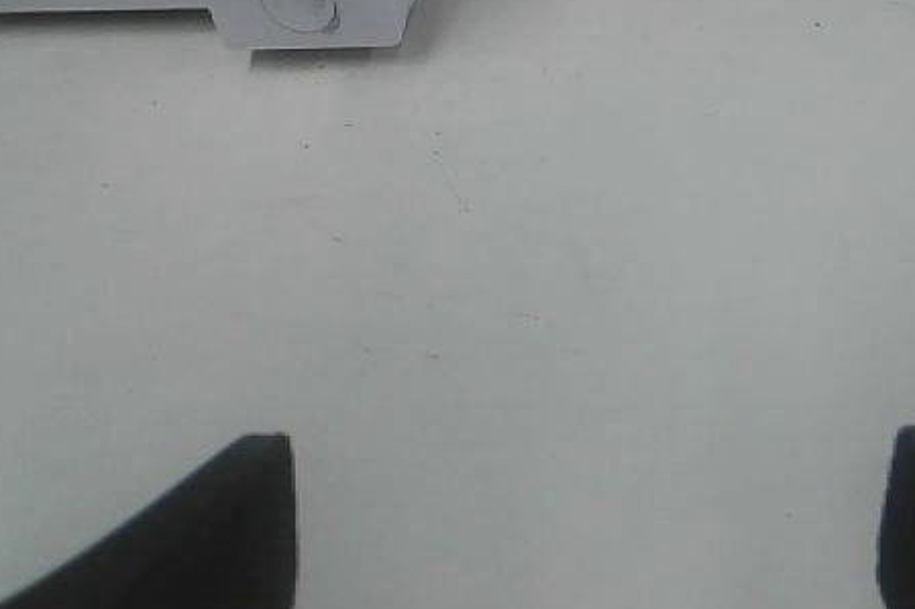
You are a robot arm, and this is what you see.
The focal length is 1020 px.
How far to the side of the end effector does the round button seen at (x=296, y=3) lie? Tell me briefly.
=> 135 mm left, roughly.
Compute the distance along the gripper's forward axis from the finger tips to the round button seen at (x=296, y=3). Tell me briefly.
=> 415 mm forward.
